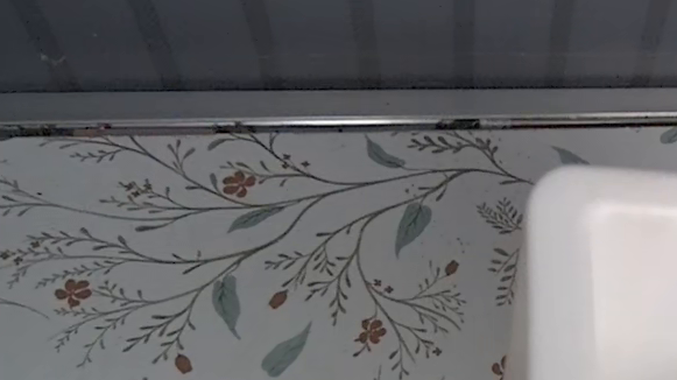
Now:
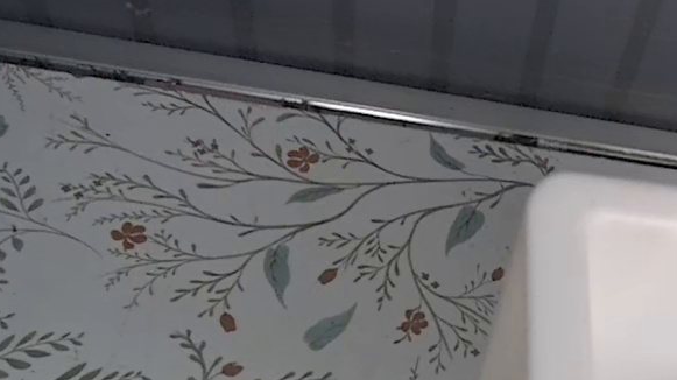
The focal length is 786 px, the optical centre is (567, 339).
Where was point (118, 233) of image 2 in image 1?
[62, 292]
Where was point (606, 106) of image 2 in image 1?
[545, 74]
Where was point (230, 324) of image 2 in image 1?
[185, 365]
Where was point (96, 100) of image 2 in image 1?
[23, 160]
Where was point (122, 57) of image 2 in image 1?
[45, 111]
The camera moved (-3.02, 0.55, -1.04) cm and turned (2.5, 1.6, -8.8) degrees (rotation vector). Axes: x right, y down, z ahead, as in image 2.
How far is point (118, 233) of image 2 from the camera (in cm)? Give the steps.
Match in image 1: (62, 292)
Lens distortion: small
Corrected for the turn = (62, 292) rotated by (-2.5, -1.6, 8.8) degrees = (43, 246)
Disparity in x = 43 − 118 = -75 px
Pixels from centre = 43 − 567 = -524 px
Depth = (focal length × move right − pixels from centre × move ahead) / disparity = (786 × (-3.02) − (-524) × (-1.04)) / (-75) = (-2373.72 − 544.96) / (-75) = -2918.68 / (-75) = 38.9 cm
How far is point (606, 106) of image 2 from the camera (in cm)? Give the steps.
Match in image 1: (545, 74)
Lens distortion: small, but non-square pixels can throw off triangulation
Estimated depth ≈ 50.2 cm
